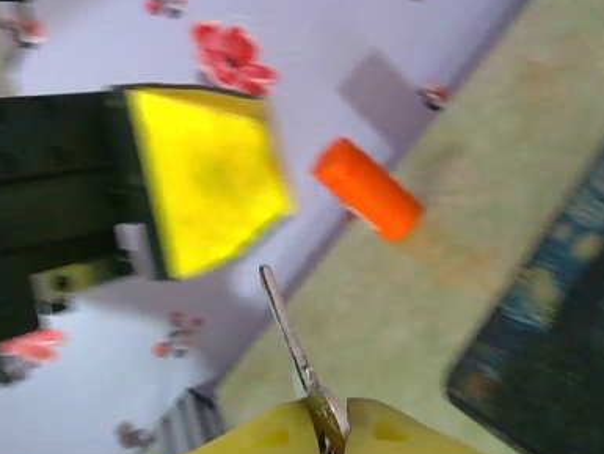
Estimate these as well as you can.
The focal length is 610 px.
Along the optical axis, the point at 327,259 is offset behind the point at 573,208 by 0.404 meters.
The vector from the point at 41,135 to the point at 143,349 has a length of 0.619 meters.
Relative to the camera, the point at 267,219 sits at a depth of 0.161 meters.
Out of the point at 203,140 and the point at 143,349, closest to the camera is the point at 203,140.
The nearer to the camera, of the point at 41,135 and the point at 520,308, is the point at 41,135.
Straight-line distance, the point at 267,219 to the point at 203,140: 0.027 meters.
